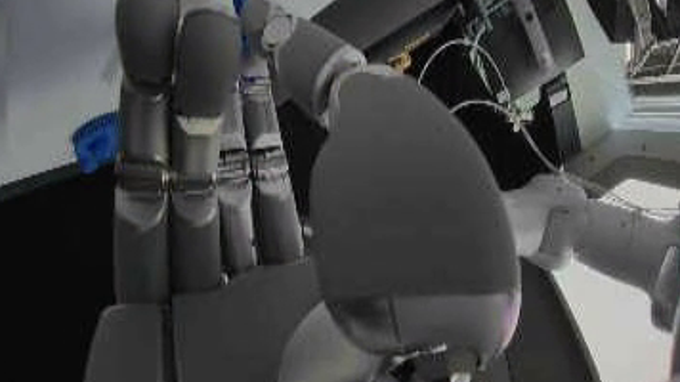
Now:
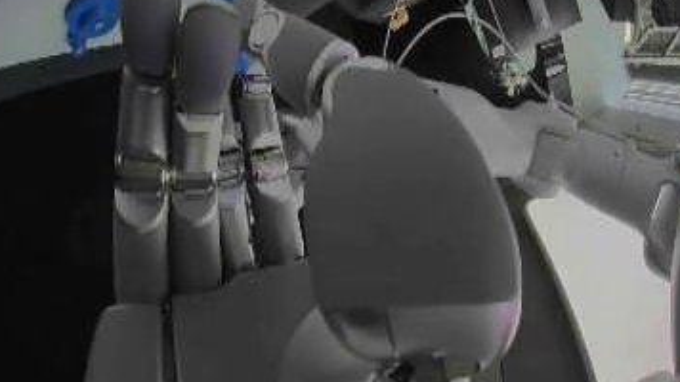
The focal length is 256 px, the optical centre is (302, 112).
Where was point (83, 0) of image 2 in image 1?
[89, 132]
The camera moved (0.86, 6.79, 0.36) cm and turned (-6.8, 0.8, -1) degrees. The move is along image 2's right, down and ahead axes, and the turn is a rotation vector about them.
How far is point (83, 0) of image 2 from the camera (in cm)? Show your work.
Same point in image 1: (89, 132)
Lens distortion: too large to triangulate
Estimated depth ≈ 16.4 cm
